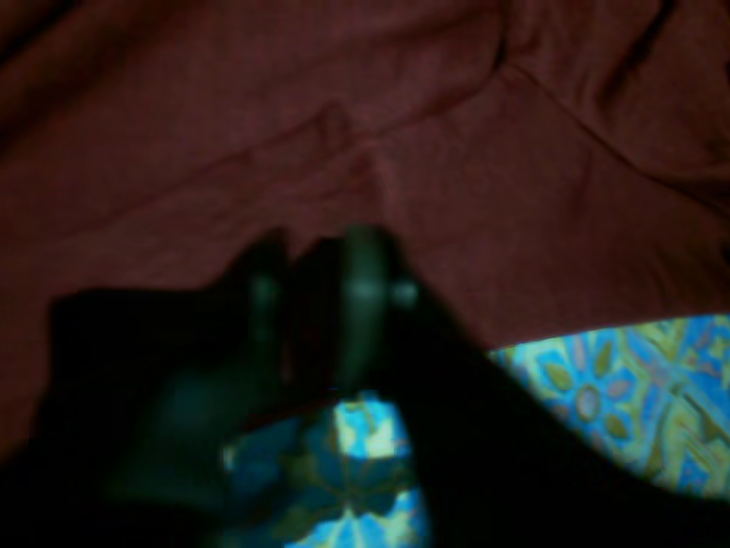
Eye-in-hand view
which is deeper the table located at (632,380) or the spot at pixel (270,493)
The table located at (632,380).
Let me know the depth of the t-shirt located at (214,115).
0.134 m.
The spot at pixel (621,374) vs the spot at pixel (385,466): is the first one farther from the camera?
Yes.
What is the distance between the camera and the spot at pixel (106,163)?
0.120 m.
